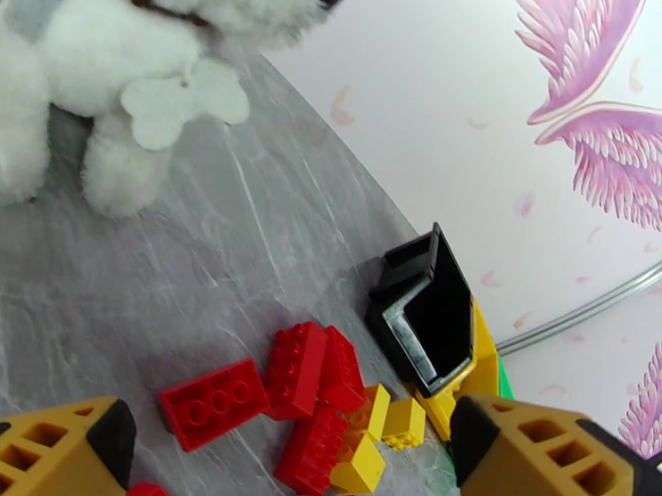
[request] from the fingertips, is the yellow brick at pixel (368, 419) under 38 centimetres away
[reply] Yes
[request] Moving forward 6 centimetres along where it's aimed, does the hand stay short of the yellow lego at pixel (405, 423)?
[reply] Yes
[request] Wrist camera view: which way, up or down, to aim the gripper at the yellow lego at pixel (405, 423)?
[reply] Down
[request] Could you tell me how far to the left or right the yellow lego at pixel (405, 423) is from the fingers? A rough figure will do. Don't use digits.
[reply] Ten centimetres to the right
